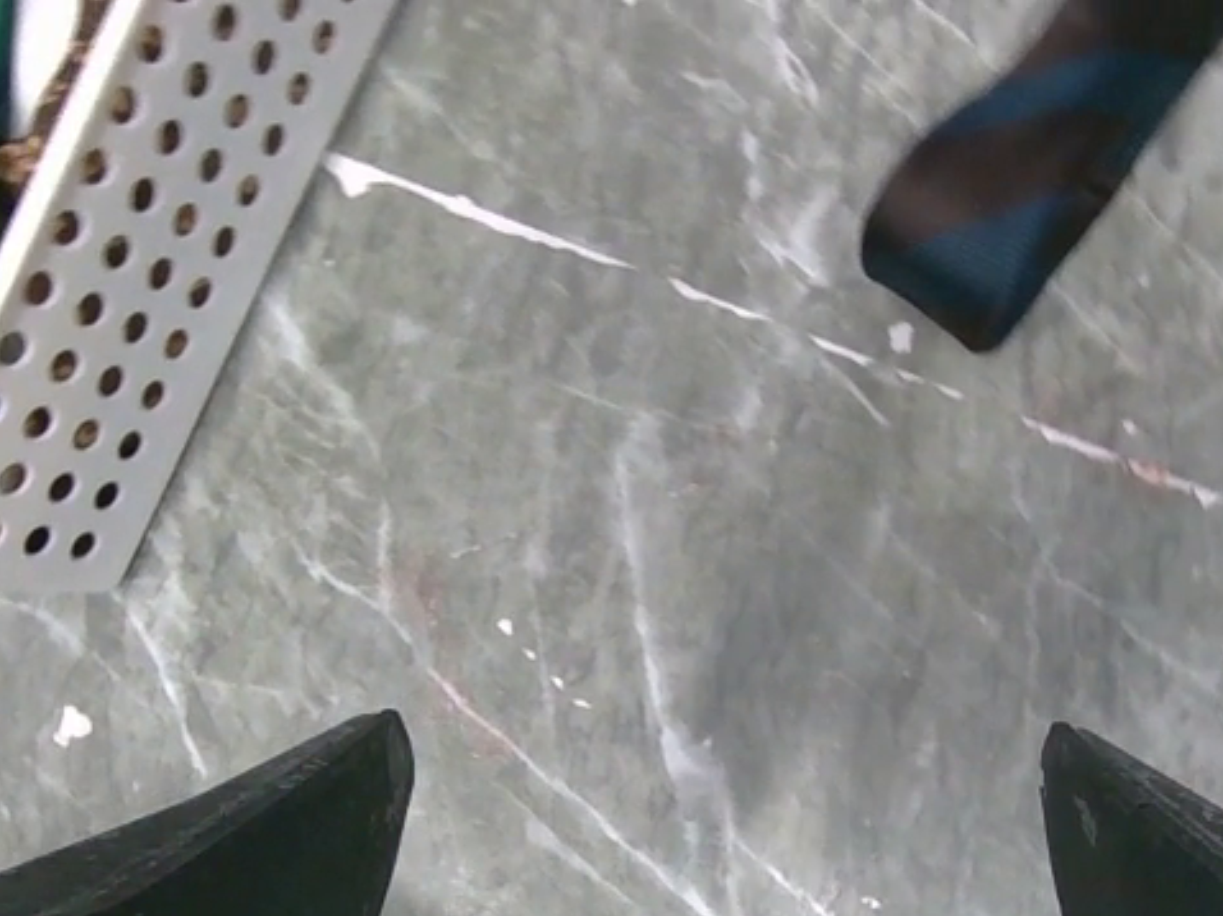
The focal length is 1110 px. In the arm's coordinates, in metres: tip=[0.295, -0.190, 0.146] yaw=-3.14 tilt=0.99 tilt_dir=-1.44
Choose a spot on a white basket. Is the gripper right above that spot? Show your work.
White basket: at (216, 80)
Spot straight below the gripper: (843, 736)
Error right in the image ≈ -0.144 m
Error up in the image ≈ 0.153 m
Image right, in the arm's axes = (cos(yaw), sin(yaw)) = (cos(-3.14), sin(-3.14)) = (-1.000, -0.002)
Image up, in the arm's axes = (-sin(yaw), cos(yaw)) = (0.002, -1.000)
Move = error right · image right + error up · image up = -0.144 · (-1.000, -0.002) + 0.153 · (0.002, -1.000) = (0.144, -0.153) m
Goal = tip + move = (0.295, -0.190) + (0.144, -0.153) = (0.439, -0.343) m
Length of the move = √(0.144² + (-0.153)²) = 0.210 m
Lined up (within 0.02 m)? 0.210 ≥ 0.02, so no
